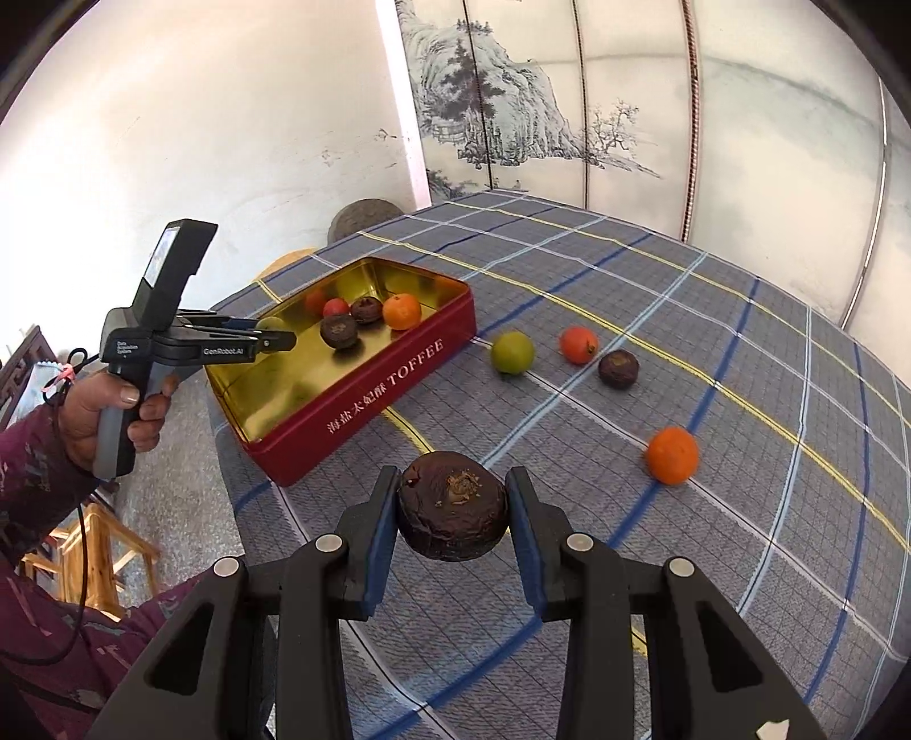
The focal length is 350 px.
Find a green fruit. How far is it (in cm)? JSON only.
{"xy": [513, 353], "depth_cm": 27.3}
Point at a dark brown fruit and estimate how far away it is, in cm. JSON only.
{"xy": [451, 504], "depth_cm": 10.3}
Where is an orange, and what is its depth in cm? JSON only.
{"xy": [672, 456], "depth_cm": 18.7}
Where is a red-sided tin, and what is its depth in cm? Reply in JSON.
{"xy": [376, 387], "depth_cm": 26.6}
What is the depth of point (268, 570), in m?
0.07
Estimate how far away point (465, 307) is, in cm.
30.9
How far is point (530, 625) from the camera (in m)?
0.15
